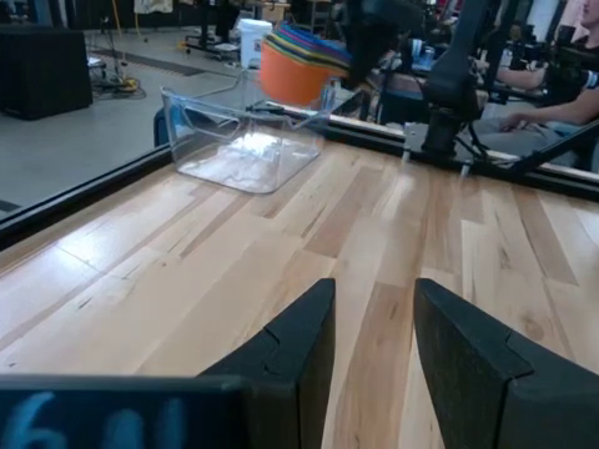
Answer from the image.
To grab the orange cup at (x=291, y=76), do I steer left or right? left
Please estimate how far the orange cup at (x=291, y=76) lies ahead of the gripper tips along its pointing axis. 14.0 inches
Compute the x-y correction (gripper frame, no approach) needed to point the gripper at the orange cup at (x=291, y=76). left: 2.6 inches, up: 2.4 inches
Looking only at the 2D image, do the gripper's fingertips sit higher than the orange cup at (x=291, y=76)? no
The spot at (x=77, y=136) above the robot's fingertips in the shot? yes
